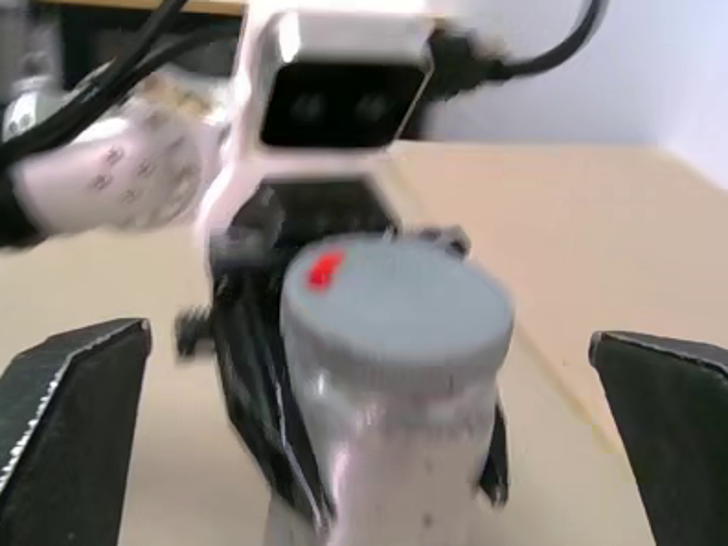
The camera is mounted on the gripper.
Input: From where this photo was taken, how far away is the lid at <392, 306>?
Output: I'd say 15.8 cm.
Input: From where this photo was taken, how far away is the surface at <322, 63>?
Output: I'd say 18.4 cm.
Input: From where this photo was taken, how far away is the surface at <160, 109>?
Output: I'd say 26.3 cm.
